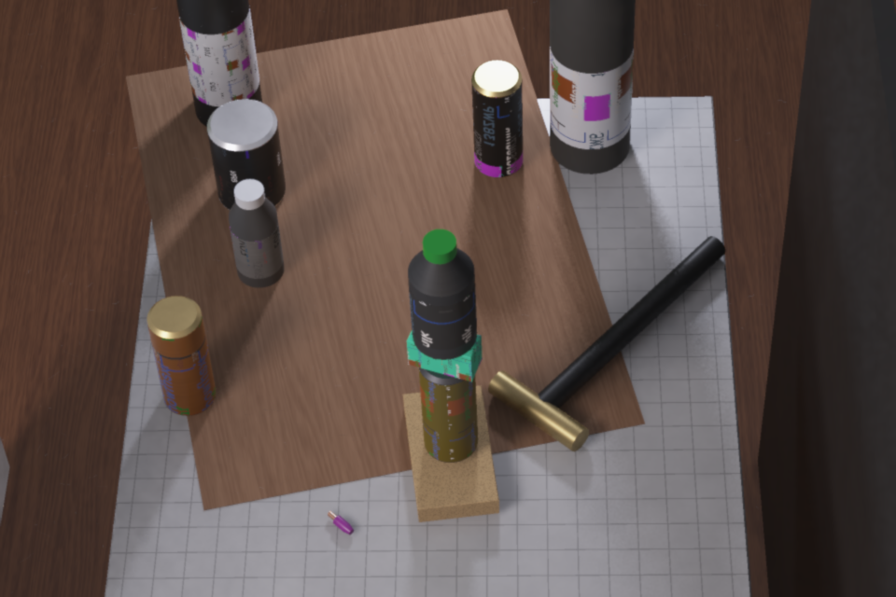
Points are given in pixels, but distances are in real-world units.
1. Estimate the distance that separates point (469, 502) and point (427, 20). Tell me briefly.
Close to 1.62 m.
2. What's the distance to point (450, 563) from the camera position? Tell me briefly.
About 2.25 m.
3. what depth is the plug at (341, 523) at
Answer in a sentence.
The camera is 2.28 m from the plug at (341, 523).
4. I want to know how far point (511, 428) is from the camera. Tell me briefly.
Maybe 2.35 m.
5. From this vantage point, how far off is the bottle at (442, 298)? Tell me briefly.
Roughly 2.09 m.
